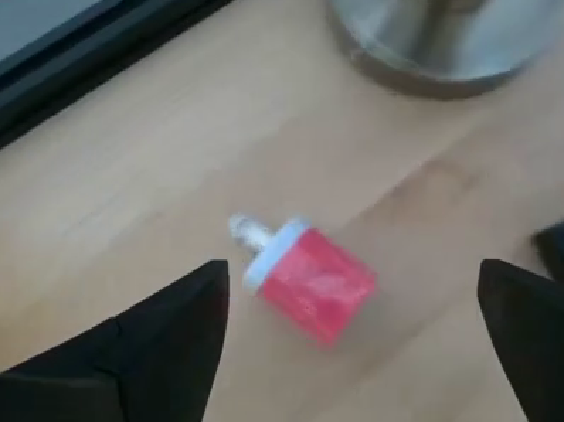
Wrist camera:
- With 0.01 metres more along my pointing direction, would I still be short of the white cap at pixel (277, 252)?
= Yes
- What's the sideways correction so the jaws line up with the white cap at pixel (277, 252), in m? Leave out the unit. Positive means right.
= -0.020
